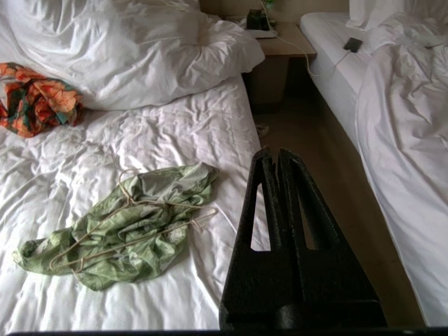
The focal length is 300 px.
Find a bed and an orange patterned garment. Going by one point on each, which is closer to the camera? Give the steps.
Bed: pixel (215, 126), depth: about 109.9 cm
Orange patterned garment: pixel (24, 98), depth: about 98.5 cm
Comparison: 98.5 < 109.9
Answer: orange patterned garment
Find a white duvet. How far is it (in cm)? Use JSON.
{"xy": [117, 46], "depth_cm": 103.7}
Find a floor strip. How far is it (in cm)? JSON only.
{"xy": [341, 186], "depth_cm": 178.2}
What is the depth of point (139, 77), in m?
1.085
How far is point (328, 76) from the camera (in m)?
1.655
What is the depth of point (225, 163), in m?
0.980
